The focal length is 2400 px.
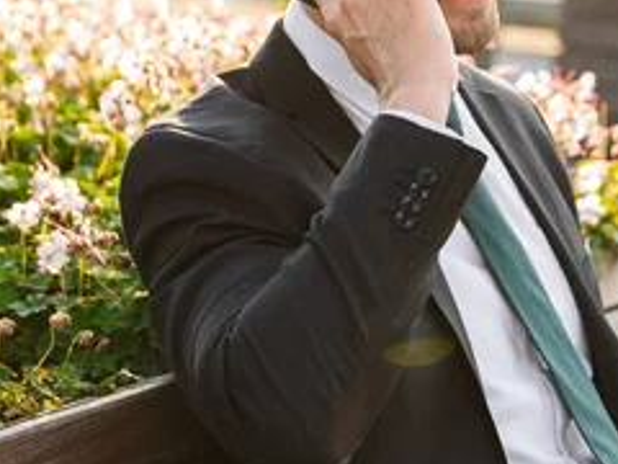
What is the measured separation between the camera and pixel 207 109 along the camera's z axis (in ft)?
8.41

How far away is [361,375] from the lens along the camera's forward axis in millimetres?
2205

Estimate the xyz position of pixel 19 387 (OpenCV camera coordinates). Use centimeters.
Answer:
(-31, 17, 263)

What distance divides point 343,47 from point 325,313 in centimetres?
46

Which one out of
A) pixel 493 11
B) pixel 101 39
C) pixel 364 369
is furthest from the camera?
pixel 101 39

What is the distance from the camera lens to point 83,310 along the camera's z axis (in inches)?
112

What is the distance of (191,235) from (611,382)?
532 millimetres

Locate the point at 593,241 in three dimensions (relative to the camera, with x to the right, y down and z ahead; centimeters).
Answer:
(41, 1, 344)

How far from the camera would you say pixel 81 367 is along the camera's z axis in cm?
274

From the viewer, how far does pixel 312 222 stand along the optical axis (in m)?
2.25

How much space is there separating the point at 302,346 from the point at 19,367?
72 centimetres

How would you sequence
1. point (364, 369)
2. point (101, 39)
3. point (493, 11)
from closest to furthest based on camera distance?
point (364, 369) < point (493, 11) < point (101, 39)

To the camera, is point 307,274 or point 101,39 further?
point 101,39

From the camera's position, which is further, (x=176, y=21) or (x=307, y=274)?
(x=176, y=21)

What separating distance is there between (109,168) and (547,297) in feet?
3.12

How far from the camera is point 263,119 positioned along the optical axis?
2.51 meters

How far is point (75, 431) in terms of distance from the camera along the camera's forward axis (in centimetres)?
240

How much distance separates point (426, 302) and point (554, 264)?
0.34 meters

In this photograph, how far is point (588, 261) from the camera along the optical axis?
2.77m

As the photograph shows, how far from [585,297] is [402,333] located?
474 millimetres

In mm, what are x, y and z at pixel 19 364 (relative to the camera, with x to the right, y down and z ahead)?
(-338, 155, 2829)

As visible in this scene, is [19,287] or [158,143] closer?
[158,143]

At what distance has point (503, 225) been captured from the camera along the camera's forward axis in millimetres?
2531
